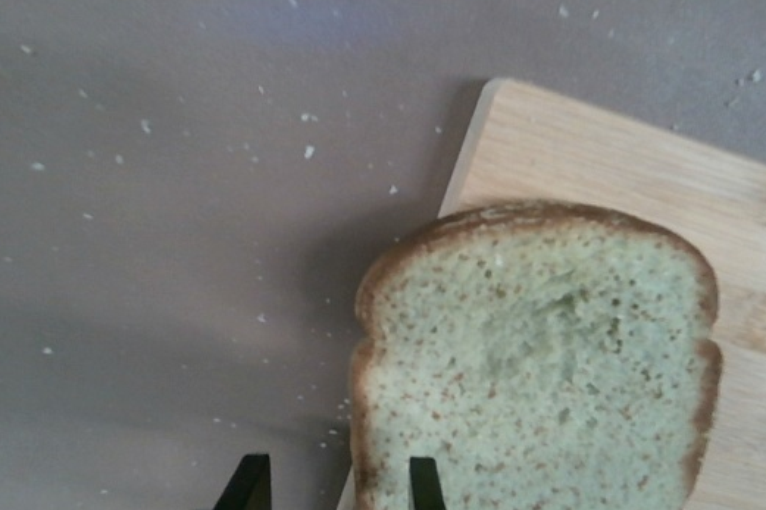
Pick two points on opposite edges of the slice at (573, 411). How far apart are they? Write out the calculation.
True size ~ 10.7 cm
Opposite edges: (353, 419), (713, 407)
Apparent size = sqrt((713 - 353)**2 + (419 - 407)**2) = 360 px
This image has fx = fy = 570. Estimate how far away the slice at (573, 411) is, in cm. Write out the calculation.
Distance from the camera = focal length * true size / apparent size = 570 * 10.7 / 360 = 16.9 cm
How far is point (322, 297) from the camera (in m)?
0.186
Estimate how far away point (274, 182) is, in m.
0.172
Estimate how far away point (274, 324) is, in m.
0.188
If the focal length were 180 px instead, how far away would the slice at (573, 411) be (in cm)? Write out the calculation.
Distance from the camera = focal length * true size / apparent size = 180 * 10.7 / 360 = 5.3 cm
